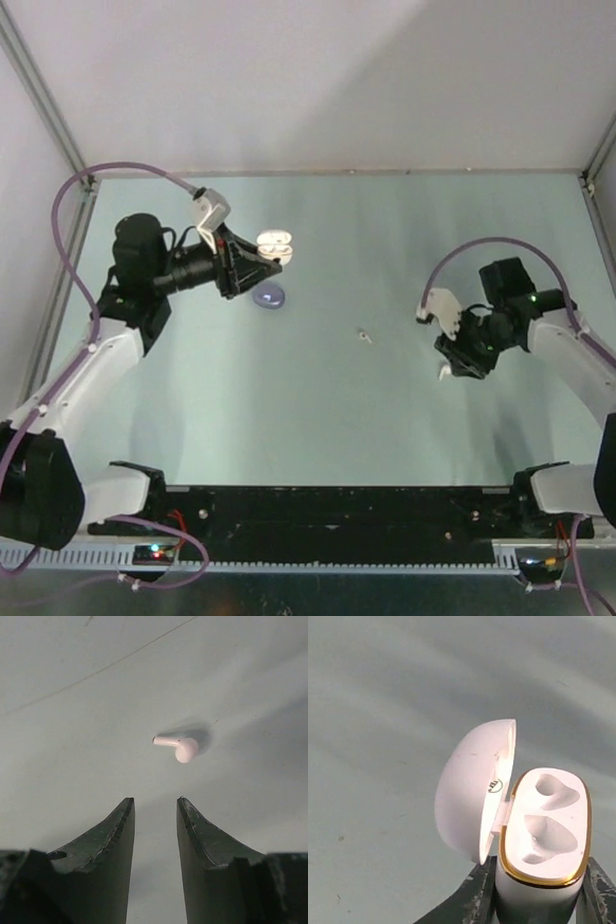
Measured from the camera, the open charging case seen at (538, 909) is 10.6 centimeters away.
In this photo, of point (516, 685) and point (538, 781), the more distant one is point (516, 685).
Along the optical axis, point (546, 687) is offset behind point (386, 834) by 14.9 centimeters.
As for point (349, 655) and point (345, 791), the farther away is point (349, 655).
From the viewpoint of this photo, point (396, 869) is 42.0 centimeters away.
